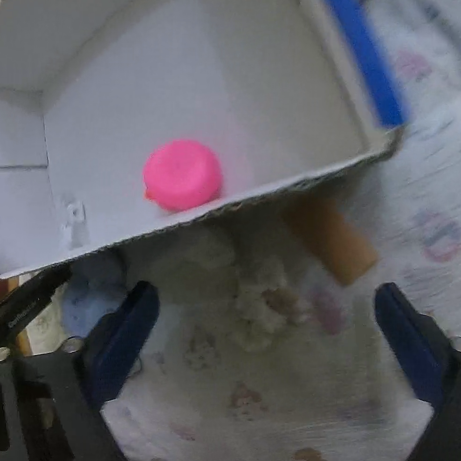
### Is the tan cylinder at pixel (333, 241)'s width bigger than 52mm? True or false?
false

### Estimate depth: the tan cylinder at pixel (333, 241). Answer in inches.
6in

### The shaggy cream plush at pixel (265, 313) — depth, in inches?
5in

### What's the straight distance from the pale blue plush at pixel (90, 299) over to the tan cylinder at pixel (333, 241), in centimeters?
18cm

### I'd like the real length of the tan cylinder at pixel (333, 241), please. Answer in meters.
0.05m

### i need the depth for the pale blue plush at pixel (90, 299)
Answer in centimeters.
18cm

